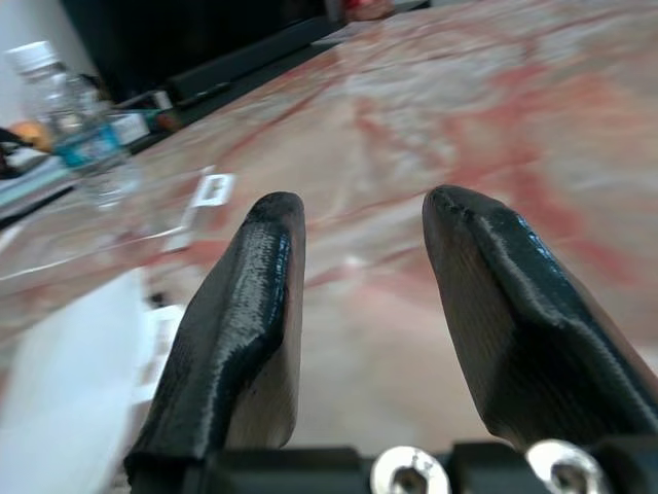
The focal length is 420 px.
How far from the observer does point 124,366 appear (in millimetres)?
182

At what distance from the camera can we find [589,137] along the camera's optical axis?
0.268 m

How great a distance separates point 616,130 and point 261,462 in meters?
0.303

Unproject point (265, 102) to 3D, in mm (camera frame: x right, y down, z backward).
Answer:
(-102, -223, -678)

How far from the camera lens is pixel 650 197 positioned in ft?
0.673

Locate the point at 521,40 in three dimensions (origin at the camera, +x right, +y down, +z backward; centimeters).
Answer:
(23.0, -23.6, -49.4)

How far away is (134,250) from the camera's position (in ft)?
1.072

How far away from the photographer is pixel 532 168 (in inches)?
10.16

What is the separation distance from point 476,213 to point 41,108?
357 millimetres

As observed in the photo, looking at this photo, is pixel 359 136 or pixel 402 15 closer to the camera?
pixel 359 136

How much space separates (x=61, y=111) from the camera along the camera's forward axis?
12.60 inches

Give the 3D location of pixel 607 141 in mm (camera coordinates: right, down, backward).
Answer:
(174, -61, -258)

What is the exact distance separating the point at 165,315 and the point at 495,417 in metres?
0.162

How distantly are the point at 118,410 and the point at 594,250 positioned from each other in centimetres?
21.2

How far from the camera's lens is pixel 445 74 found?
1.538 feet

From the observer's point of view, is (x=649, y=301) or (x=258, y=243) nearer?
(x=258, y=243)

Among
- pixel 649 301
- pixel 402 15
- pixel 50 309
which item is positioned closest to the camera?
pixel 649 301

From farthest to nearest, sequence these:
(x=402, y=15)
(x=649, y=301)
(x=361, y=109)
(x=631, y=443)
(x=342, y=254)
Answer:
(x=402, y=15), (x=361, y=109), (x=342, y=254), (x=649, y=301), (x=631, y=443)

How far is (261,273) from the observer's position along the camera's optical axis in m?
0.064

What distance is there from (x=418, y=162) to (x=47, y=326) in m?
0.272

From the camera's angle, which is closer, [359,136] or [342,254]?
[342,254]

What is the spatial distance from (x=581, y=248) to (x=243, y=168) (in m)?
0.307

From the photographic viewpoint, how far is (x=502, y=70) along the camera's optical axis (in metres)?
0.426
